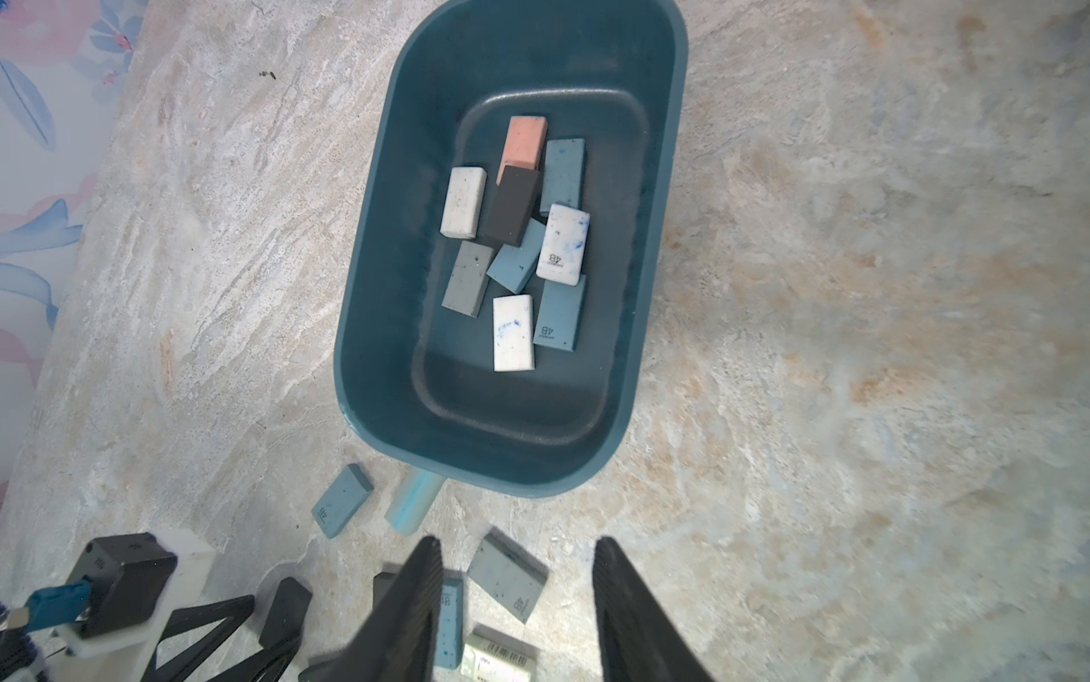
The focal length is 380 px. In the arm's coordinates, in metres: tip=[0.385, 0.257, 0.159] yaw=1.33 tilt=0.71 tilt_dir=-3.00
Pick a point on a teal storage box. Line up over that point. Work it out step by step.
Teal storage box: at (378, 284)
Spot straight below the gripper: (594, 476)
Error right in the picture ≈ -0.121 m
Error up in the picture ≈ 0.105 m
Picture right, in the arm's axes = (cos(yaw), sin(yaw)) = (cos(1.33), sin(1.33)) = (0.238, 0.971)
Picture up, in the arm's axes = (-sin(yaw), cos(yaw)) = (-0.971, 0.238)
Move = error right × picture right + error up × picture up = -0.121 × (0.238, 0.971) + 0.105 × (-0.971, 0.238) = (-0.131, -0.093) m
New position = tip + move = (0.385, 0.257) + (-0.131, -0.093) = (0.254, 0.164) m
Length of the move = √((-0.131)² + (-0.093)²) = 0.161 m
Lined up to begin with (within 0.02 m)? 0.161 ≥ 0.02, so no
